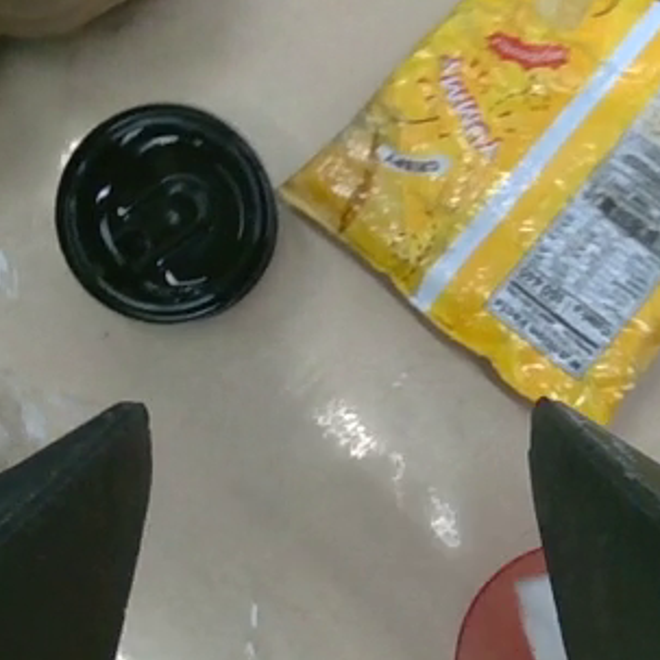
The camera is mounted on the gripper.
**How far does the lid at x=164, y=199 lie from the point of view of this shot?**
About 14.3 in.

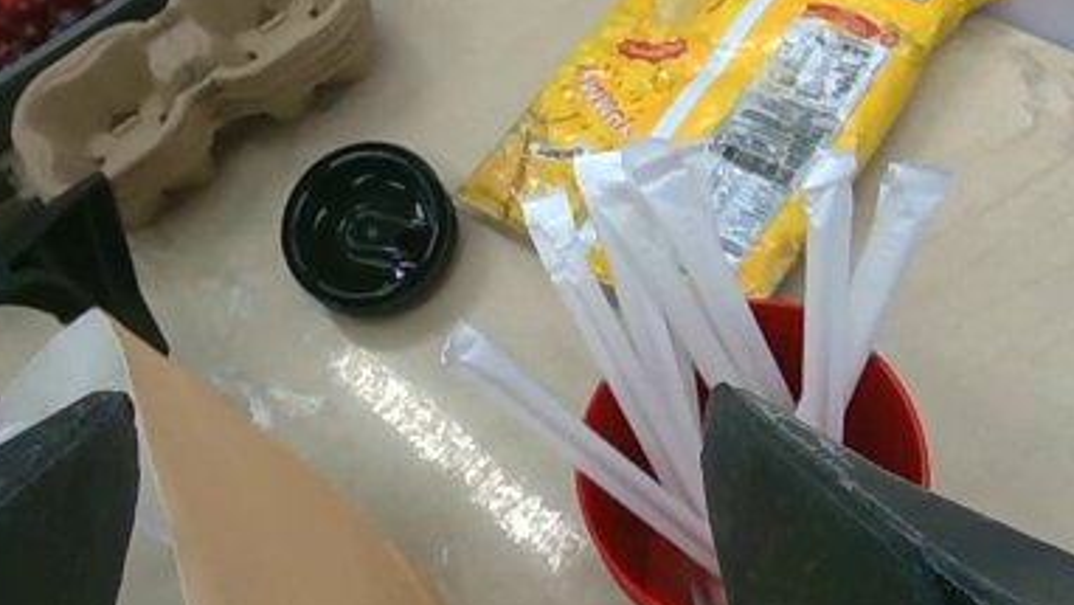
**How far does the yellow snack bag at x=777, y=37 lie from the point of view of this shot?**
About 21.4 in.

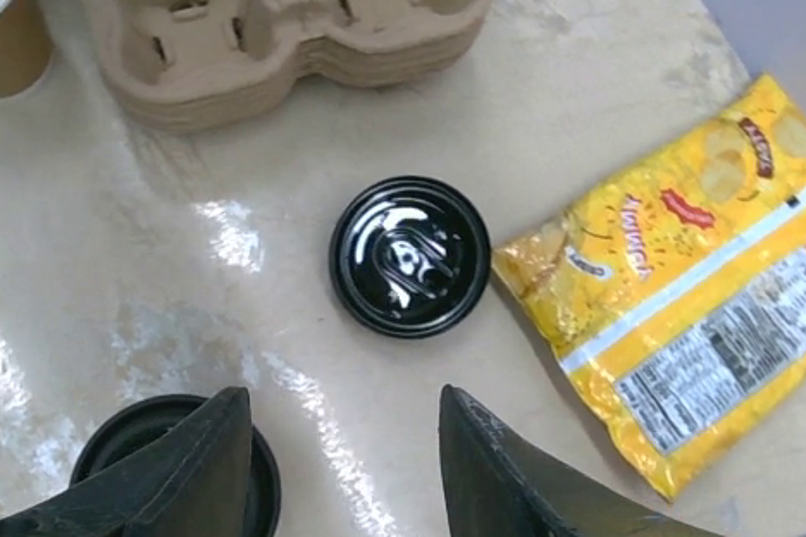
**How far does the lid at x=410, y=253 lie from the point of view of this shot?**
About 15.1 in.

